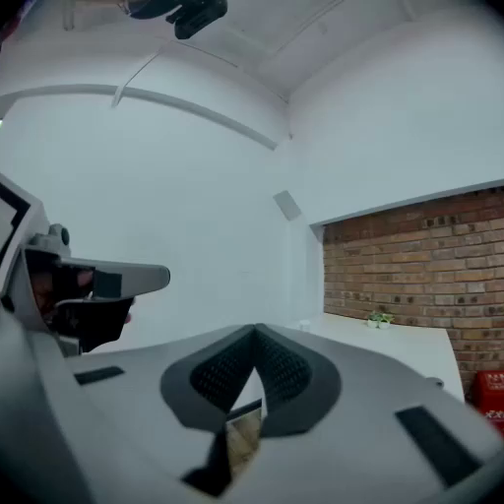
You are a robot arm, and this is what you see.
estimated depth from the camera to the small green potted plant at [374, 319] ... 62.8 cm
